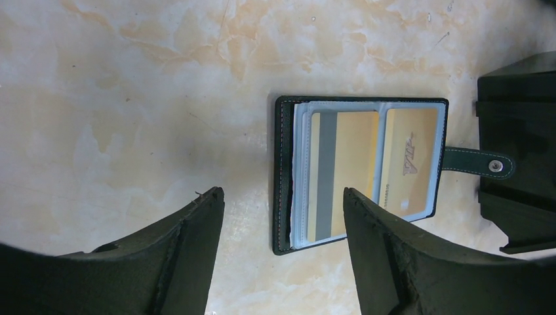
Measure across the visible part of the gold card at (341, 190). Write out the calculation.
True span ≈ 8.4 cm
Edge pixels: (340, 234), (345, 112)
Span in pixels = √((345 - 340)² + (234 - 112)²) = 122 px
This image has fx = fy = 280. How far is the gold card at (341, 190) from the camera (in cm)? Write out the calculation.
Depth = focal length · true span / span in pixels = 280 · 8.4 / 122 = 19.3 cm
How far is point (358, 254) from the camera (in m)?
0.12
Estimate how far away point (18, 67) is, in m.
0.12
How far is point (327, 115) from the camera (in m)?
0.17
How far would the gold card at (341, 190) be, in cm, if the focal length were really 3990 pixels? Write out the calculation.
Depth = focal length · true span / span in pixels = 3990 · 8.4 / 122 = 274.7 cm
